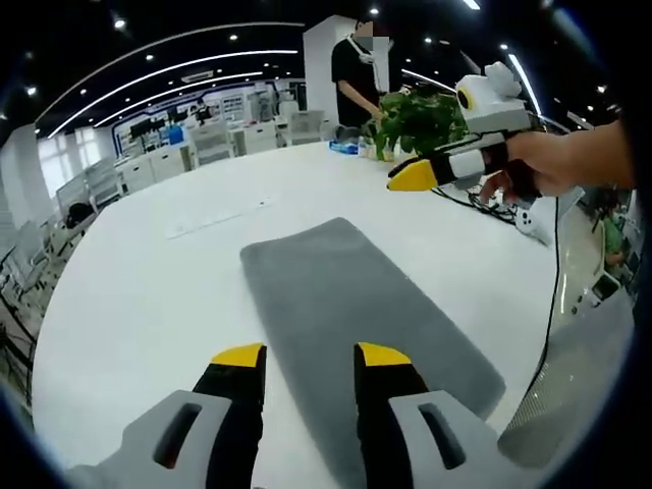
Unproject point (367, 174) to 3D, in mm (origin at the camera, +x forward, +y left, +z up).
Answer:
(644, -149, 230)

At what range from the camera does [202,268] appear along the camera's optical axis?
0.319 meters

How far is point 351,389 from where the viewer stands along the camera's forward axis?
0.175 metres

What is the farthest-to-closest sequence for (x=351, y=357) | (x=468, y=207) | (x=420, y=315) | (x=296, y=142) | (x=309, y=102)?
(x=309, y=102) > (x=296, y=142) > (x=468, y=207) > (x=420, y=315) > (x=351, y=357)

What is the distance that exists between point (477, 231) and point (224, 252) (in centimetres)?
51.9

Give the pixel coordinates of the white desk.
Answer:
(132, 305)

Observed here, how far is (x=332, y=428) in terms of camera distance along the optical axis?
0.471 ft

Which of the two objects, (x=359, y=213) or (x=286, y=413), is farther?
(x=359, y=213)

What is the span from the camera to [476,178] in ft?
0.535

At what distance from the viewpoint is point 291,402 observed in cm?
16.6

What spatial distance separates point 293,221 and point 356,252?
0.150 m

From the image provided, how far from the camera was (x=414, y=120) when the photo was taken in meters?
0.537

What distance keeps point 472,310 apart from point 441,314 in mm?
55

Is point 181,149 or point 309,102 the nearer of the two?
point 181,149

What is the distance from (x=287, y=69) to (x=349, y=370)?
6.622 metres

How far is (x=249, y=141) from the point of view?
2.359 metres

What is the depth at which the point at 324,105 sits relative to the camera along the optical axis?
3.090 m

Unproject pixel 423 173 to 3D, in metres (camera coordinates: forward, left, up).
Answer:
(0.177, -0.097, 0.069)
